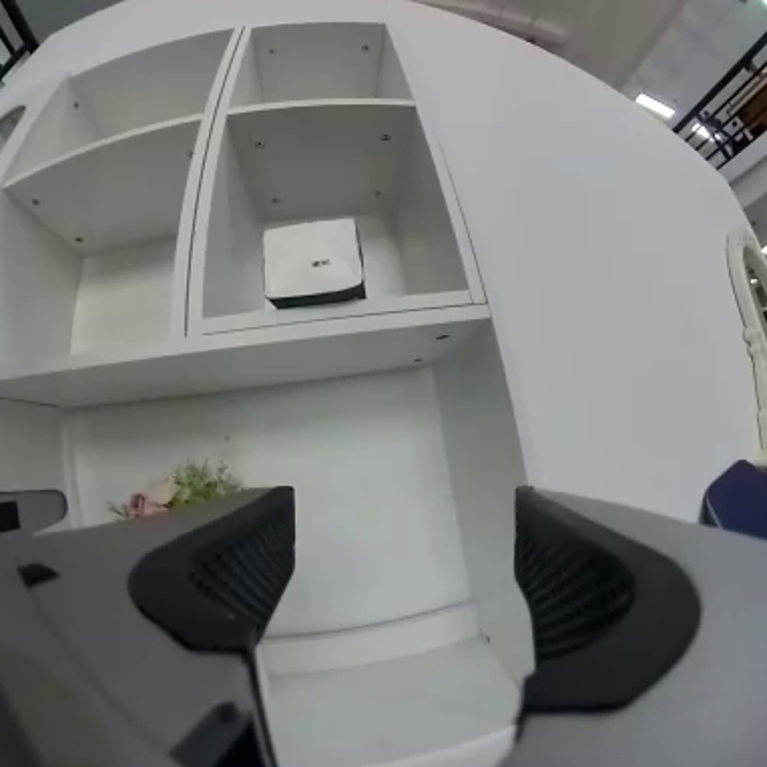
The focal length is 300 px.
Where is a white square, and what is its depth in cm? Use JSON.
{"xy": [316, 262], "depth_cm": 25.2}
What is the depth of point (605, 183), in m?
0.737
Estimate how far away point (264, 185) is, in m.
0.444
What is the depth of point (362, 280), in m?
0.250
